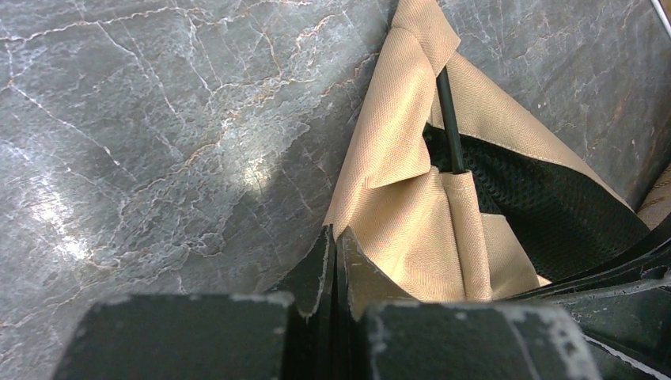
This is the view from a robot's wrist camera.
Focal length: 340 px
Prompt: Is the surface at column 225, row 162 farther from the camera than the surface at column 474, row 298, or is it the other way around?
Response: The surface at column 474, row 298

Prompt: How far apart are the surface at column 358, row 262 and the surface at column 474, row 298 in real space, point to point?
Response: 0.102 m

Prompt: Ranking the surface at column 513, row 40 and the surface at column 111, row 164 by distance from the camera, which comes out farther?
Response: The surface at column 513, row 40

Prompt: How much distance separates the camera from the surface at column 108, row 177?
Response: 0.117 m

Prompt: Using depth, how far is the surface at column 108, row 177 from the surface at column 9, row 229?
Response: 0.031 m

